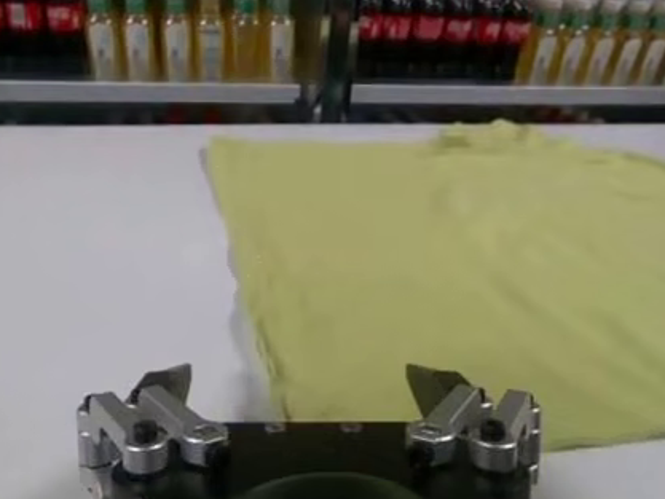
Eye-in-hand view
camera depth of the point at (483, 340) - 0.328 m
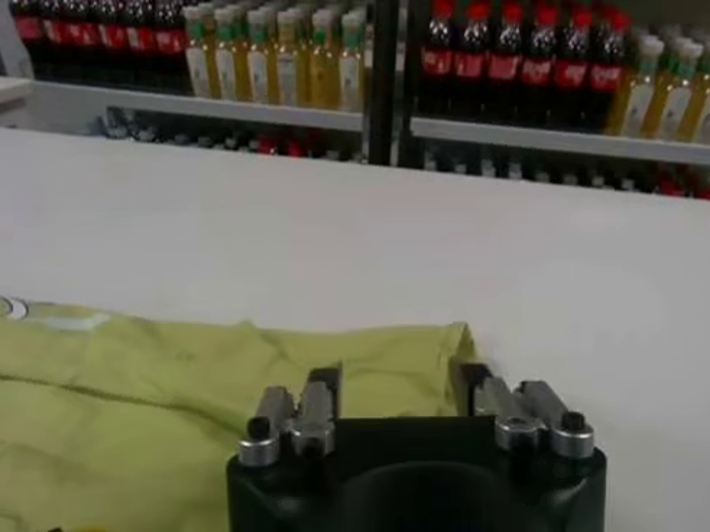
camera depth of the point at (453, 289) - 0.402 m
